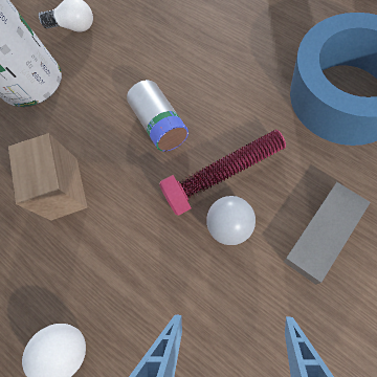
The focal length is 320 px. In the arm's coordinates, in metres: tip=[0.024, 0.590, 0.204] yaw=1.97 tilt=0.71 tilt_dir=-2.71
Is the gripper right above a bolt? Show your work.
Bolt: pixel (220, 171)
Going straight down, the gripper lands at: (238, 318)
Error right in the image ≈ -0.016 m
Error up in the image ≈ 0.116 m
Image right, in the arm's axes = (cos(yaw), sin(yaw)) = (cos(1.97), sin(1.97)) = (-0.389, 0.921)
Image up, in the arm's axes = (-sin(yaw), cos(yaw)) = (-0.921, -0.389)
Move = error right × image right + error up × image up = -0.016 × (-0.389, 0.921) + 0.116 × (-0.921, -0.389) = (-0.101, -0.060) m
New position = tip + move = (0.024, 0.590) + (-0.101, -0.060) = (-0.077, 0.530) m
Length of the move = √((-0.101)² + (-0.060)²) = 0.117 m
Lined up (within 0.02 m)? 0.117 ≥ 0.02, so no
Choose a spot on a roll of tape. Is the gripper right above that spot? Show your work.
Roll of tape: pixel (366, 53)
Going straight down, the gripper lands at: (238, 318)
Error right in the image ≈ 0.125 m
Error up in the image ≈ 0.244 m
Image right, in the arm's axes = (cos(yaw), sin(yaw)) = (cos(1.97), sin(1.97)) = (-0.389, 0.921)
Image up, in the arm's axes = (-sin(yaw), cos(yaw)) = (-0.921, -0.389)
Move = error right × image right + error up × image up = 0.125 × (-0.389, 0.921) + 0.244 × (-0.921, -0.389) = (-0.273, 0.020) m
New position = tip + move = (0.024, 0.590) + (-0.273, 0.020) = (-0.249, 0.610) m
Length of the move = √((-0.273)² + 0.020²) = 0.274 m
Lined up (within 0.02 m)? 0.274 ≥ 0.02, so no
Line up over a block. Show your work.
Block: pixel (327, 234)
Going straight down, the gripper lands at: (238, 318)
Error right in the image ≈ 0.070 m
Error up in the image ≈ 0.063 m
Image right, in the arm's axes = (cos(yaw), sin(yaw)) = (cos(1.97), sin(1.97)) = (-0.389, 0.921)
Image up, in the arm's axes = (-sin(yaw), cos(yaw)) = (-0.921, -0.389)
Move = error right × image right + error up × image up = 0.070 × (-0.389, 0.921) + 0.063 × (-0.921, -0.389) = (-0.085, 0.040) m
New position = tip + move = (0.024, 0.590) + (-0.085, 0.040) = (-0.061, 0.630) m
Length of the move = √((-0.085)² + 0.040²) = 0.094 m
Already lined up (within 0.02 m)? 0.094 ≥ 0.02, so no
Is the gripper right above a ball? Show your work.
Ball: pixel (230, 220)
Going straight down, the gripper lands at: (238, 318)
Error right in the image ≈ -0.005 m
Error up in the image ≈ 0.068 m
Image right, in the arm's axes = (cos(yaw), sin(yaw)) = (cos(1.97), sin(1.97)) = (-0.389, 0.921)
Image up, in the arm's axes = (-sin(yaw), cos(yaw)) = (-0.921, -0.389)
Move = error right × image right + error up × image up = -0.005 × (-0.389, 0.921) + 0.068 × (-0.921, -0.389) = (-0.061, -0.031) m
New position = tip + move = (0.024, 0.590) + (-0.061, -0.031) = (-0.037, 0.559) m
Length of the move = √((-0.061)² + (-0.031)²) = 0.068 m
Lined up (within 0.02 m)? 0.068 ≥ 0.02, so no
